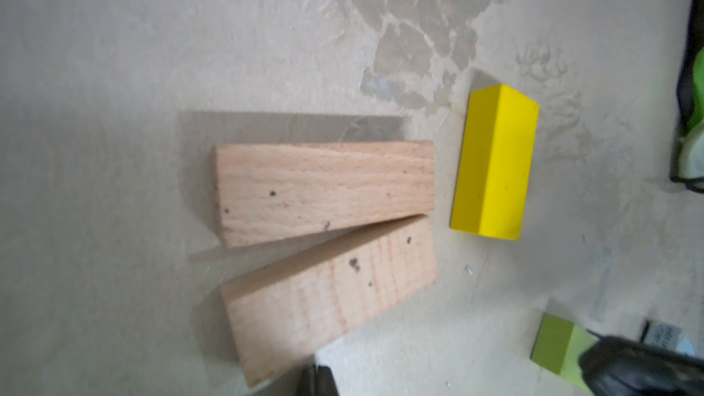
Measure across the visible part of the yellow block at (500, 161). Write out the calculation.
Physical span ≈ 3.2 cm
Edges: (461, 155), (530, 166)
Span in the image = √((530 − 461)² + (166 − 155)²) = 70 px
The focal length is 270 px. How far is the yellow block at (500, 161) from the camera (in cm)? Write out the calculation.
Depth = focal length × physical span ÷ span in the image = 270 × 3.2 ÷ 70 = 12.3 cm
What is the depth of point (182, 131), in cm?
7.6
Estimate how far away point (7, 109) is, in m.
0.060
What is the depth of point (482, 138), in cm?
11.8
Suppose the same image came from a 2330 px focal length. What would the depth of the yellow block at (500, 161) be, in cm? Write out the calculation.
Depth = focal length × physical span ÷ span in the image = 2330 × 3.2 ÷ 70 = 106.5 cm
